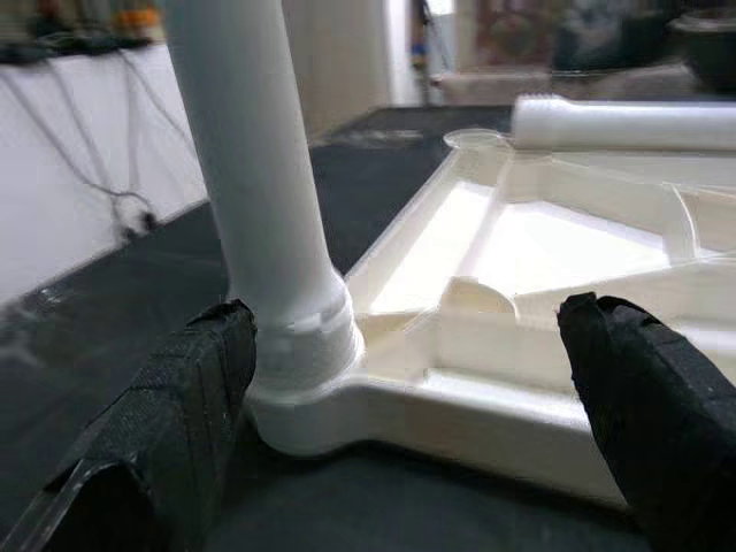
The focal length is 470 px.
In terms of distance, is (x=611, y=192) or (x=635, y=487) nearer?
(x=635, y=487)

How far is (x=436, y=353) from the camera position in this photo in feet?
0.69

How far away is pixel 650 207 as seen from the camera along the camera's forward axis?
32.0 centimetres

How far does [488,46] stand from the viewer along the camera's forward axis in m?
1.04

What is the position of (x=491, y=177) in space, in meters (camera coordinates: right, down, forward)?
(0.110, -0.084, 0.414)

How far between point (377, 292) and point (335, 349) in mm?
116

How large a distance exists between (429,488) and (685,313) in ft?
0.49

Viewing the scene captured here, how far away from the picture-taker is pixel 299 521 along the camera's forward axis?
17.3 centimetres

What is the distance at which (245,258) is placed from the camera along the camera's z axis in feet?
0.51

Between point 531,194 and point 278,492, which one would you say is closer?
point 278,492

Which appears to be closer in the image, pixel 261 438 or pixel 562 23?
pixel 261 438

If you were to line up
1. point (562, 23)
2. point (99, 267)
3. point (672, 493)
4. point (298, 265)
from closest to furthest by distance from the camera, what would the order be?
point (672, 493), point (298, 265), point (99, 267), point (562, 23)

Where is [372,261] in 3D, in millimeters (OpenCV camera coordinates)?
(2, -6, 267)

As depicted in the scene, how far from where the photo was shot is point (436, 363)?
21.1 centimetres

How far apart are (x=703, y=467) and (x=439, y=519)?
123 millimetres

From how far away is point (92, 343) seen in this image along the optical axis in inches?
11.37

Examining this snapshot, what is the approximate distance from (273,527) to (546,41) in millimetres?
1082

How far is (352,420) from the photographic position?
17.7cm

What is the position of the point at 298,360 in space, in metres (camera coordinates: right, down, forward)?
(-0.024, 0.031, 0.163)

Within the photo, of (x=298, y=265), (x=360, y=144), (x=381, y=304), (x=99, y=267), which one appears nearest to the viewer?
(x=298, y=265)

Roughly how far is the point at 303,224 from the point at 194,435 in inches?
3.44

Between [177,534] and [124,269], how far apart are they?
0.35m

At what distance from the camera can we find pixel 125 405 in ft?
0.22
